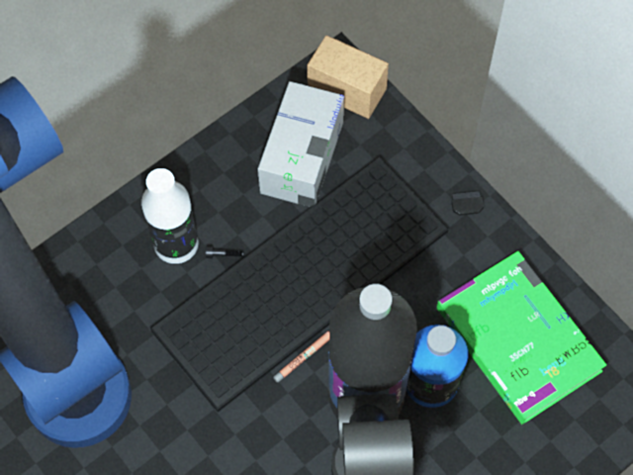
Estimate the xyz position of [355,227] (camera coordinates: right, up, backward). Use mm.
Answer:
(48, 13, -1603)

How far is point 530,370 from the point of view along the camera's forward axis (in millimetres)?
1520

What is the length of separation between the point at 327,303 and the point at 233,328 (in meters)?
0.115

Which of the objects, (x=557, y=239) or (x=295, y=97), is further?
(x=557, y=239)

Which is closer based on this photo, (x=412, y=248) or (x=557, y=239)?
(x=412, y=248)

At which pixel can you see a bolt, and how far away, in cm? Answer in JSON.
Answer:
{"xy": [222, 252], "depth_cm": 159.6}

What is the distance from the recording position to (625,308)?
94.73 inches

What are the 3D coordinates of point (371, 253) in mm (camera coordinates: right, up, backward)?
(66, -20, -1589)

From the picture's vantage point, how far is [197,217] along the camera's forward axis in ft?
5.342

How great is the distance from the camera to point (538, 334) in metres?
1.538

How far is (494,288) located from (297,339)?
0.793ft

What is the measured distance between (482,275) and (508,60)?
715mm

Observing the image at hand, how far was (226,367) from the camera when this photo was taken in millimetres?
1531

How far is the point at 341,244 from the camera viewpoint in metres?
1.597

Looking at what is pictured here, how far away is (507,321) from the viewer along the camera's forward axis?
5.070 feet

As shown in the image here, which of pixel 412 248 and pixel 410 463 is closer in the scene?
pixel 410 463

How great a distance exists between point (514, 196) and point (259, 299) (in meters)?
1.047

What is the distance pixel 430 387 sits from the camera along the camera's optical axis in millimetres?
1461
